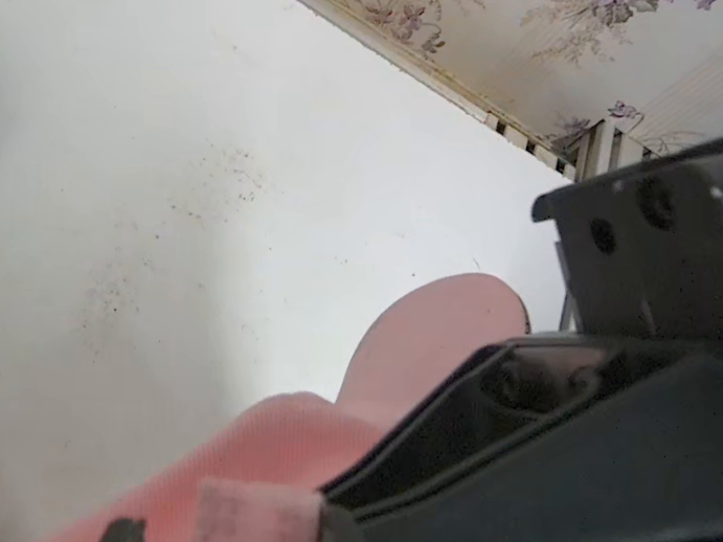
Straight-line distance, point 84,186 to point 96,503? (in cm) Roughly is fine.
17
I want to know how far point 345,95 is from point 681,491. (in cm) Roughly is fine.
45
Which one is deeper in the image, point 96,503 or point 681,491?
point 96,503
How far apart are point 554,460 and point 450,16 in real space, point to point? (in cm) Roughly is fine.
56
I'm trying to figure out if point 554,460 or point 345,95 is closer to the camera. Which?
point 554,460
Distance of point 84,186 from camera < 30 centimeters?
no
